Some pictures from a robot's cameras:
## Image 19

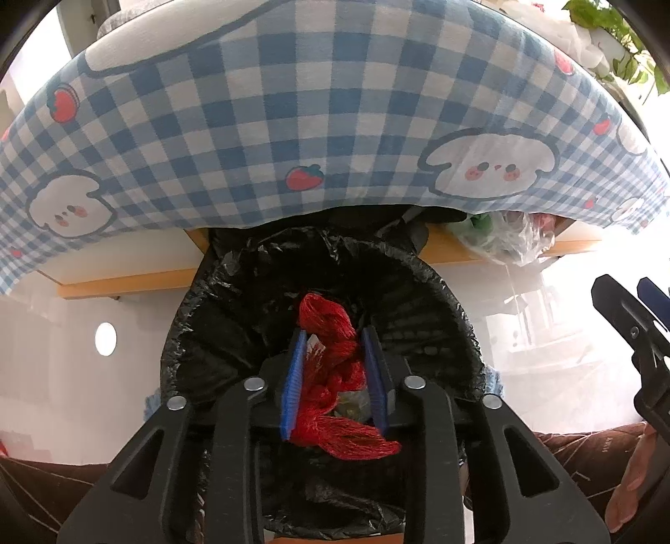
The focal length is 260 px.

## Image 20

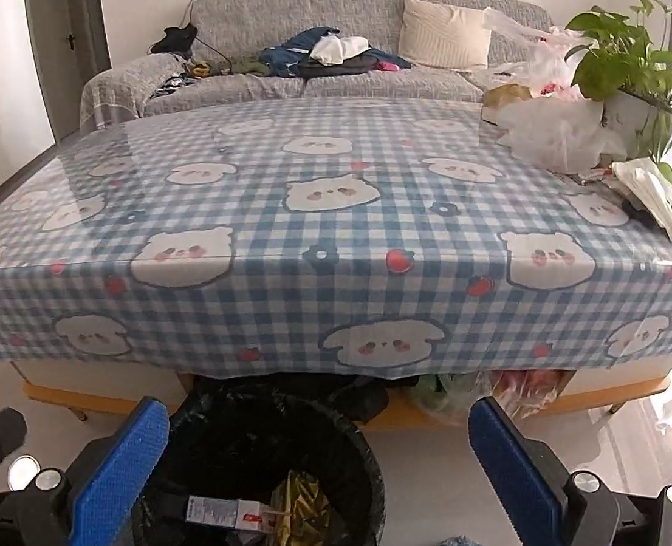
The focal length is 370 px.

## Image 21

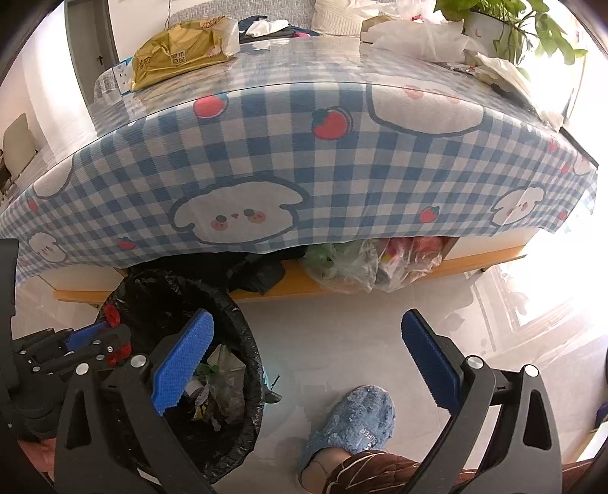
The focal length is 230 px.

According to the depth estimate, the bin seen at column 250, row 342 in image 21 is 22.7 centimeters from the camera.
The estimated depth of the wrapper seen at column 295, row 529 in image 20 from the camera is 40.4 centimeters.
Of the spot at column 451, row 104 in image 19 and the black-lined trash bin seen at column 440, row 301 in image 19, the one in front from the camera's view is the spot at column 451, row 104 in image 19.
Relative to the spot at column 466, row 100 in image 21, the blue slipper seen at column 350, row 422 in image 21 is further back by 19.9 centimeters.
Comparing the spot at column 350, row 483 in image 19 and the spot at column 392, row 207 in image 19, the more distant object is the spot at column 392, row 207 in image 19.
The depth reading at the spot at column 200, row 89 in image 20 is 123.3 centimeters.
